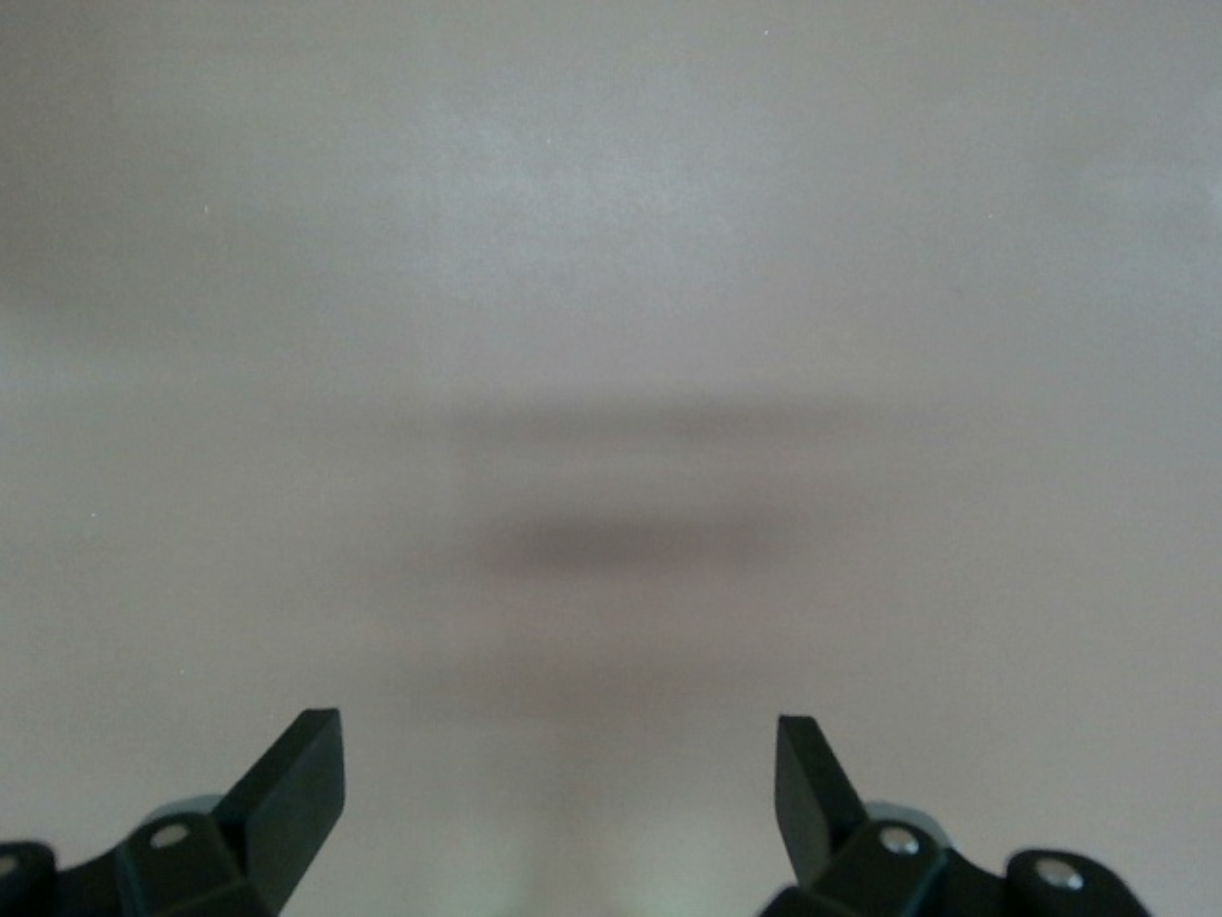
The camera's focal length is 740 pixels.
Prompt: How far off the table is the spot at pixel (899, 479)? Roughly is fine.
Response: It's 0 mm up.

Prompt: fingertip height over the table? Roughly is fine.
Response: I'd estimate 388 mm.

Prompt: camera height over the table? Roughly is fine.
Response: It's 536 mm up.

